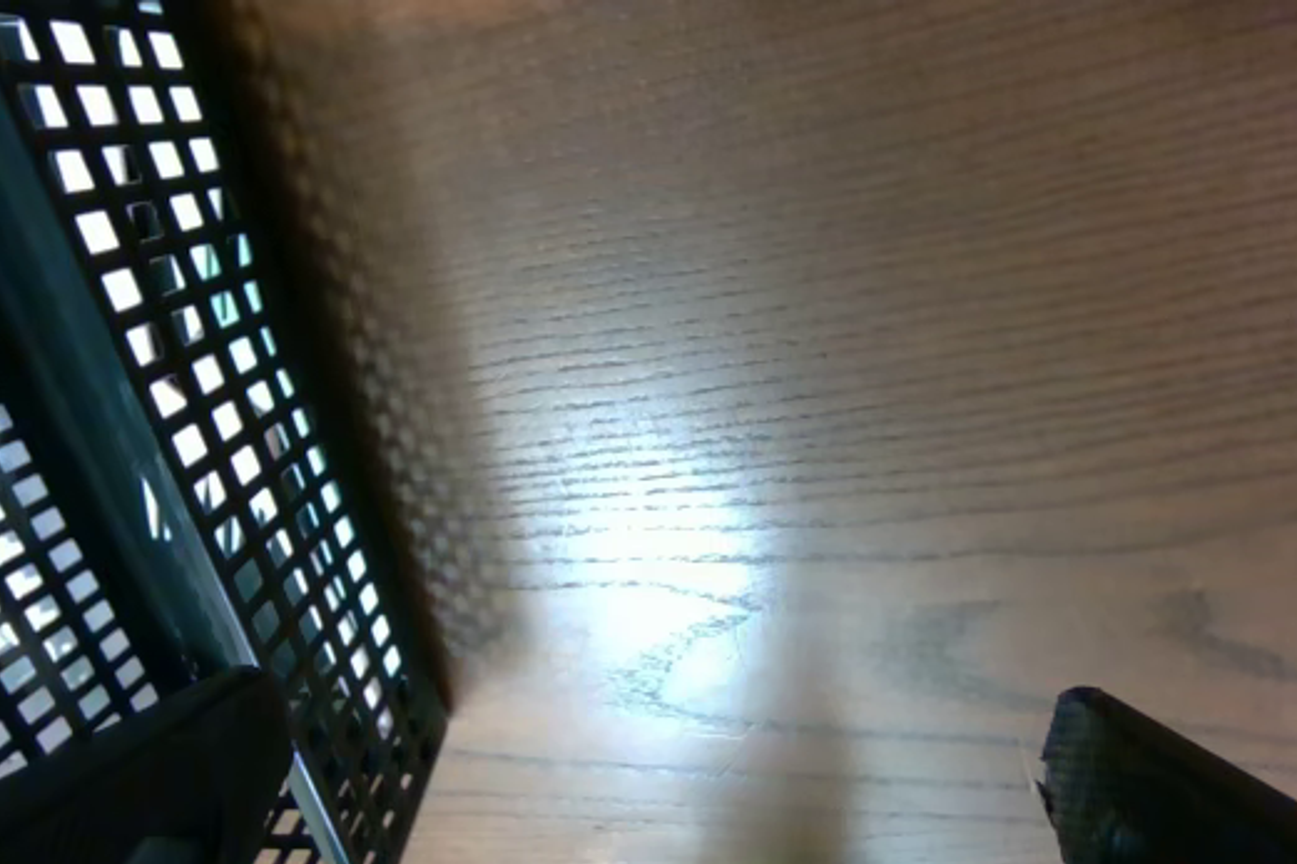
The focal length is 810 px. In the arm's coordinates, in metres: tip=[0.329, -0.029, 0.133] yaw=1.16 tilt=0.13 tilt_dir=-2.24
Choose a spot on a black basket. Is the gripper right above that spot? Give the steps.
Black basket: at (128, 539)
Spot straight below the gripper: (727, 369)
Error right in the picture ≈ -0.208 m
Error up in the picture ≈ -0.071 m
Picture right, in the arm's axes = (cos(yaw), sin(yaw)) = (cos(1.16), sin(1.16)) = (0.399, 0.917)
Picture up, in the arm's axes = (-sin(yaw), cos(yaw)) = (-0.917, 0.399)
Move = error right × picture right + error up × picture up = -0.208 × (0.399, 0.917) + (-0.071) × (-0.917, 0.399) = (-0.018, -0.219) m
Goal = tip + move = (0.329, -0.029) + (-0.018, -0.219) = (0.311, -0.248) m
Length of the move = √((-0.018)² + (-0.219)²) = 0.220 m
Lined up (within 0.02 m)? 0.220 ≥ 0.02, so no
